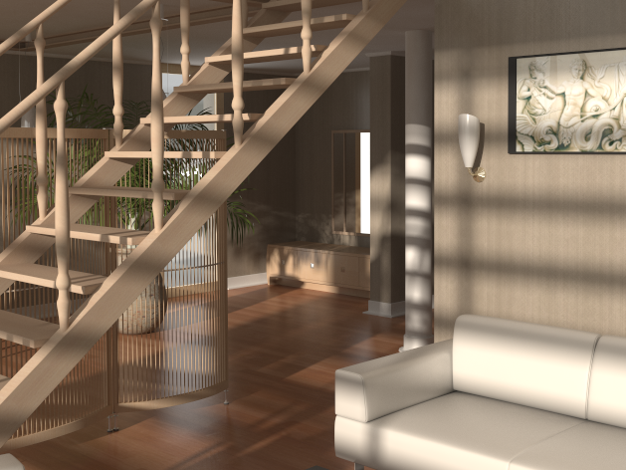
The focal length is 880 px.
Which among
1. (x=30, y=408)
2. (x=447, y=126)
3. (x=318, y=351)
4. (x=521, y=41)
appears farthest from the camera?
(x=318, y=351)

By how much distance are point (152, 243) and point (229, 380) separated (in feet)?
8.48

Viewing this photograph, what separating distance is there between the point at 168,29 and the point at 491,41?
9.12 ft

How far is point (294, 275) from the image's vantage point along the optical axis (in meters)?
9.68

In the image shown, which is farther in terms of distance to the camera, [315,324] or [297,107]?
[315,324]

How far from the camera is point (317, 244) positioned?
389 inches

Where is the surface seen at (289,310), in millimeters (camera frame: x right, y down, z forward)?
(-224, 710, 8444)

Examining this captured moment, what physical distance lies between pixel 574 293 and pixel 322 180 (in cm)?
598

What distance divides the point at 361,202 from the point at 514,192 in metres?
5.21

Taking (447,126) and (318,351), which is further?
(318,351)

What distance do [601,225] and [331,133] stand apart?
5.95 m

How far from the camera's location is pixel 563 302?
4.30 m

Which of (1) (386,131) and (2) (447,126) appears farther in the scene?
(1) (386,131)

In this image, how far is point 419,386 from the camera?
4023 mm

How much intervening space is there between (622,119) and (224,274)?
2469mm

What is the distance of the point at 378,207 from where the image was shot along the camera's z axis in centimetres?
808

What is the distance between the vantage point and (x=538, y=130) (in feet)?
14.1

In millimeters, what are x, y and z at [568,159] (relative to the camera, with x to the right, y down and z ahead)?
(1238, -363, 4217)

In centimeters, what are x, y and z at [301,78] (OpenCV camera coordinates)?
(-6, -73, 409)

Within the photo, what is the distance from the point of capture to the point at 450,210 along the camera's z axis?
4738mm

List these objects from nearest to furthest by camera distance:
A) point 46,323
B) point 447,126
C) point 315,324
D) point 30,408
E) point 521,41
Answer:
point 30,408 < point 46,323 < point 521,41 < point 447,126 < point 315,324

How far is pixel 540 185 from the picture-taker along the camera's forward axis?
4336 millimetres

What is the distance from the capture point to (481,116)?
179 inches
